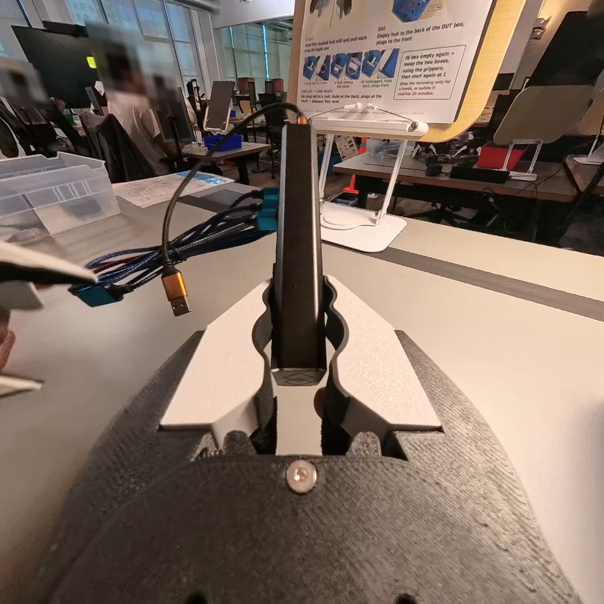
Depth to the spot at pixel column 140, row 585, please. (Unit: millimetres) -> about 38 millimetres
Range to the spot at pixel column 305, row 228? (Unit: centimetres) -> about 13 centimetres
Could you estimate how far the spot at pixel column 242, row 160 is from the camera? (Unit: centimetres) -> about 245 centimetres
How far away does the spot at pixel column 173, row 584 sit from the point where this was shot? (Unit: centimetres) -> about 4 centimetres
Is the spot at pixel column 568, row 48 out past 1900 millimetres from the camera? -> no
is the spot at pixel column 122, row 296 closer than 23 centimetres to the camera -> yes
